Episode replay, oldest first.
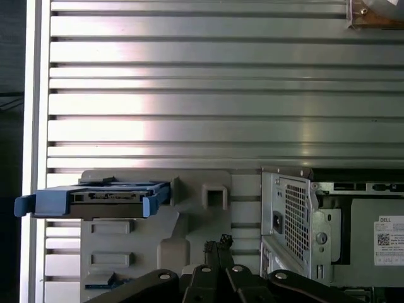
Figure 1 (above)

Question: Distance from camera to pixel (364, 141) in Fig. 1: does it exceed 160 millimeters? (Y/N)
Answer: Y

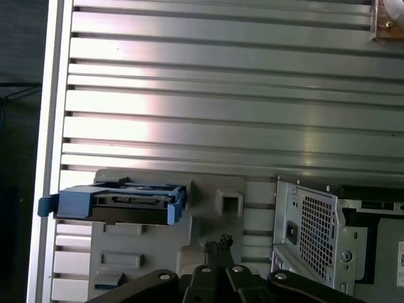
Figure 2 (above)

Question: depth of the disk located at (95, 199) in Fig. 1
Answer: Depth: 215 millimeters.

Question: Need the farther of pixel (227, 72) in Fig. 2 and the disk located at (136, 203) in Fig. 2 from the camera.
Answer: I'd go with pixel (227, 72) in Fig. 2.

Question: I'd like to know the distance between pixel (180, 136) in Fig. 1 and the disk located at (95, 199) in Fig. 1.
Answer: I'd say 179 millimeters.

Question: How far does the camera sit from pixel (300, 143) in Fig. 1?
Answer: It's roughly 372 millimeters from the lens.

